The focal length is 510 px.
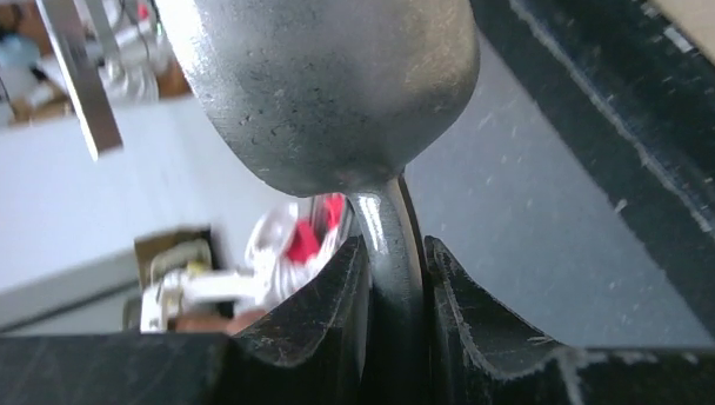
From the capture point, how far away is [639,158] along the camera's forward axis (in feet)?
0.970

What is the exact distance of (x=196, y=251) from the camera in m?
2.487

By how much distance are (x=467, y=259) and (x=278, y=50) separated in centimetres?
47.5

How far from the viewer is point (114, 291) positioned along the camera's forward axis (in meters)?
2.714

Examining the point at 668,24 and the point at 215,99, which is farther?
the point at 668,24

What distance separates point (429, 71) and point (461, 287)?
4.2 centimetres

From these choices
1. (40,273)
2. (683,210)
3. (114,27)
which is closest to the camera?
(683,210)

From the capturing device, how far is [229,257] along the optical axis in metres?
2.524

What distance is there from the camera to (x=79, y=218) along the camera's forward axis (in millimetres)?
2542

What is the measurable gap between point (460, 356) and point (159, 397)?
0.137 feet

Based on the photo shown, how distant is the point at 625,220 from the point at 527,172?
0.094 m

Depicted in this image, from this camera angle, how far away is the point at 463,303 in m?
0.092

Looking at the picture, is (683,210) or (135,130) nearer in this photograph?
(683,210)

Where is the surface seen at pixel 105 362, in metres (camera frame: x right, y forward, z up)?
(-0.016, 0.034, -0.010)

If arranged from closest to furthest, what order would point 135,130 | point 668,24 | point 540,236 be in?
point 668,24
point 540,236
point 135,130

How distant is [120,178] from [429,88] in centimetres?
283.5

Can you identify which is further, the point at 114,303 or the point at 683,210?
the point at 114,303

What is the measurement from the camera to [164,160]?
2733 mm

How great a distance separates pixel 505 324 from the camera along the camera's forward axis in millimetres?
82

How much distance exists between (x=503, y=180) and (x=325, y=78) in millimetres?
368

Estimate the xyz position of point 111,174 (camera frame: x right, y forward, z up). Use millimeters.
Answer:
(-1233, 2664, 142)

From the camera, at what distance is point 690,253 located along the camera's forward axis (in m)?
0.285

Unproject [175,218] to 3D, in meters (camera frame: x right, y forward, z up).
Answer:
(-0.888, 2.595, -0.075)
